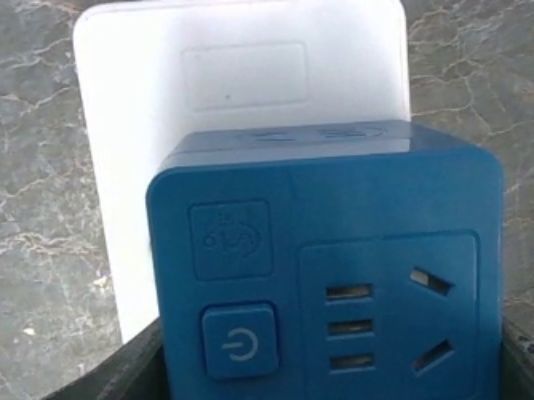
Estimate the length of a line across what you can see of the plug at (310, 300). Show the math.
True size ~ 5.7 cm
Edges: (161, 316), (499, 282)
Apparent size = sqrt((499 - 161)**2 + (316 - 282)**2) = 340 px
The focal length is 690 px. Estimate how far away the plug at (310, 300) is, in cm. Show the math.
Depth = focal length * true size / apparent size = 690 * 5.7 / 340 = 11.6 cm
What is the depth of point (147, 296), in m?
0.175
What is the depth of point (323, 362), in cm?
11.9
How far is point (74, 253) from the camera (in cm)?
19.9
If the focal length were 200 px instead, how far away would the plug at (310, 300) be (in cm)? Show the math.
Depth = focal length * true size / apparent size = 200 * 5.7 / 340 = 3.4 cm
